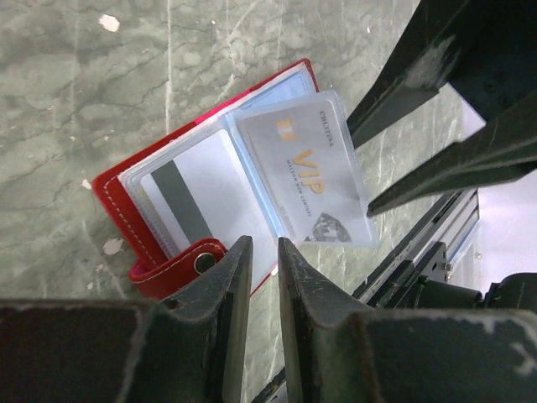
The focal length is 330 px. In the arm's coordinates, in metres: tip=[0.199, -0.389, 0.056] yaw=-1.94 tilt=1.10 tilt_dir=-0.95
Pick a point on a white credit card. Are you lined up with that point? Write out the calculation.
White credit card: pixel (189, 202)
Spot straight below the gripper: (221, 237)
Gap right in the picture ≈ -0.020 m
Gap up in the picture ≈ 0.019 m
Picture right, in the arm's axes = (cos(yaw), sin(yaw)) = (cos(-1.94), sin(-1.94)) = (-0.361, -0.933)
Picture up, in the arm's axes = (-sin(yaw), cos(yaw)) = (0.933, -0.361)
Move = gap right × picture right + gap up × picture up = -0.020 × (-0.361, -0.933) + 0.019 × (0.933, -0.361) = (0.025, 0.012) m
Target = tip + move = (0.199, -0.389) + (0.025, 0.012) = (0.224, -0.377) m
Length of the move = √(0.025² + 0.012²) = 0.028 m
Lined up (within 0.02 m)? 0.028 ≥ 0.02, so no
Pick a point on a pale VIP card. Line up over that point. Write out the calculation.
Pale VIP card: pixel (306, 168)
Spot straight below the gripper: (221, 237)
Gap right in the picture ≈ 0.025 m
Gap up in the picture ≈ 0.037 m
Picture right, in the arm's axes = (cos(yaw), sin(yaw)) = (cos(-1.94), sin(-1.94)) = (-0.361, -0.933)
Picture up, in the arm's axes = (-sin(yaw), cos(yaw)) = (0.933, -0.361)
Move = gap right × picture right + gap up × picture up = 0.025 × (-0.361, -0.933) + 0.037 × (0.933, -0.361) = (0.025, -0.037) m
Target = tip + move = (0.199, -0.389) + (0.025, -0.037) = (0.224, -0.426) m
Length of the move = √(0.025² + (-0.037)²) = 0.045 m
Lined up already (within 0.02 m)? 0.045 ≥ 0.02, so no
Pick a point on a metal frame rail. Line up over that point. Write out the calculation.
Metal frame rail: pixel (419, 253)
Spot straight below the gripper: (221, 237)
Gap right in the picture ≈ 0.300 m
Gap up in the picture ≈ -0.048 m
Picture right, in the arm's axes = (cos(yaw), sin(yaw)) = (cos(-1.94), sin(-1.94)) = (-0.361, -0.933)
Picture up, in the arm's axes = (-sin(yaw), cos(yaw)) = (0.933, -0.361)
Move = gap right × picture right + gap up × picture up = 0.300 × (-0.361, -0.933) + (-0.048) × (0.933, -0.361) = (-0.153, -0.263) m
Target = tip + move = (0.199, -0.389) + (-0.153, -0.263) = (0.046, -0.652) m
Length of the move = √((-0.153)² + (-0.263)²) = 0.304 m
Lined up already (within 0.02 m)? 0.304 ≥ 0.02, so no
